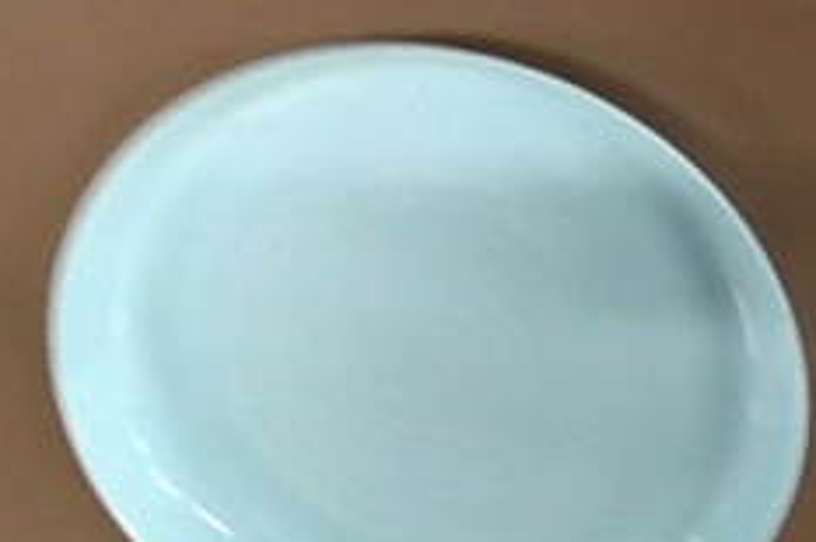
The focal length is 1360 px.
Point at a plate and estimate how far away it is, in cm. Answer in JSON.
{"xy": [429, 372], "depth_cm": 34.4}
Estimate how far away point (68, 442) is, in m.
0.371
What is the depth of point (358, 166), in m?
0.320
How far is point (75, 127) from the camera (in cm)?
32.9
